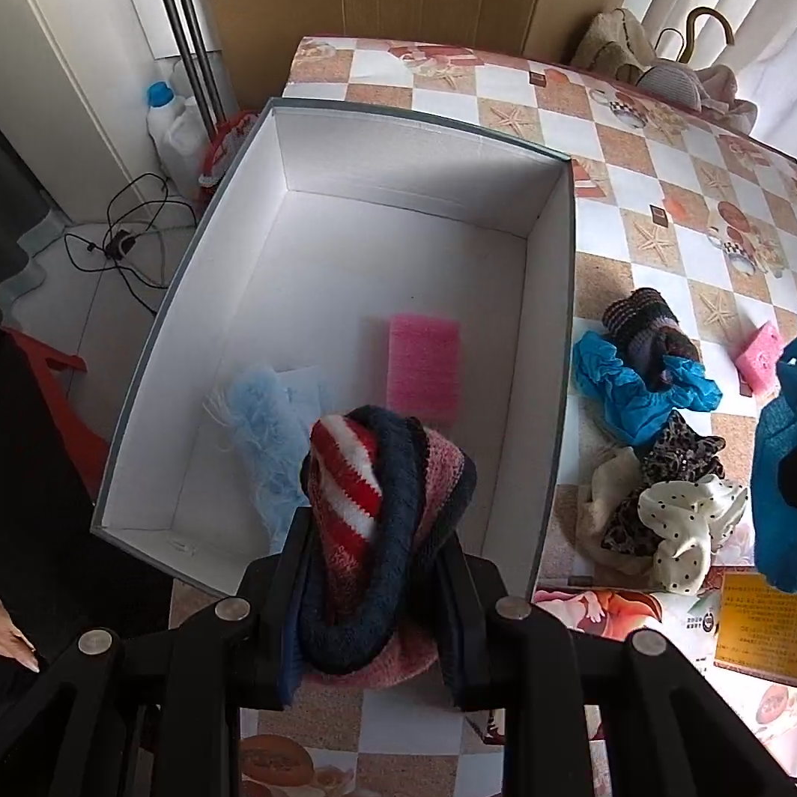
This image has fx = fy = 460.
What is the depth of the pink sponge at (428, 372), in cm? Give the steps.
Actual span ≈ 4.7 cm
Endpoints: (387, 371), (461, 374)
Apparent span = √((461 - 387)² + (374 - 371)²) = 74 px
Depth = focal length × actual span / apparent span = 460 × 4.7 / 74 = 29.2 cm
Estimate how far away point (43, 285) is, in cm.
94.7
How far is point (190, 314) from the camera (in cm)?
24.3
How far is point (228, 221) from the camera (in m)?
0.26
